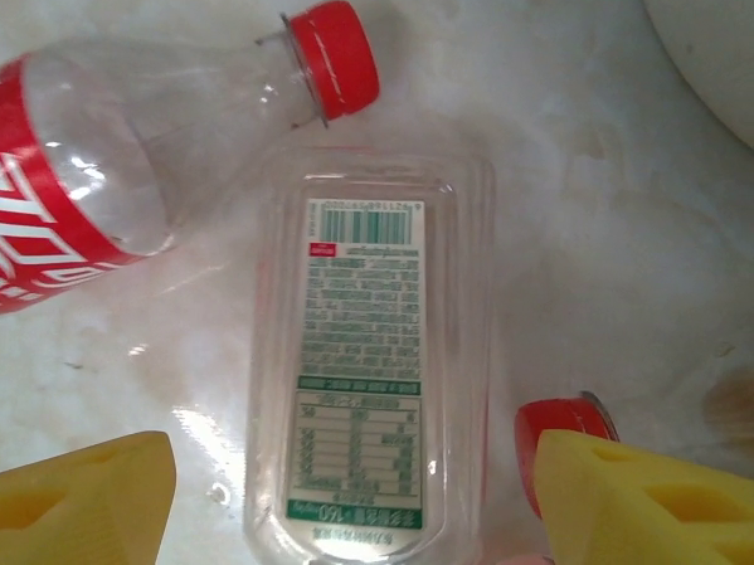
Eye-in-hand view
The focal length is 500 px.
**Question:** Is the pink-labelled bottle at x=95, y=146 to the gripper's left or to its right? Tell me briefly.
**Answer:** Left.

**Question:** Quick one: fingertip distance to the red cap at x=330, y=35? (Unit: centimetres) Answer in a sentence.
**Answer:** The fingertips are 10.2cm from the red cap at x=330, y=35.

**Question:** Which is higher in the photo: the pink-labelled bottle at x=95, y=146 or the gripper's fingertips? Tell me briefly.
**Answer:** The pink-labelled bottle at x=95, y=146 is higher in the photo.

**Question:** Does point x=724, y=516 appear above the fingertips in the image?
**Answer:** No.

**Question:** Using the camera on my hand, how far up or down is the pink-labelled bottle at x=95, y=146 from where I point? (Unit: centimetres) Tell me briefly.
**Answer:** Around 4.7cm up, I think.

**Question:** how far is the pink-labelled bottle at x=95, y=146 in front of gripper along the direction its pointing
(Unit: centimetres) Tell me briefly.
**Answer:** Still 5.4cm.

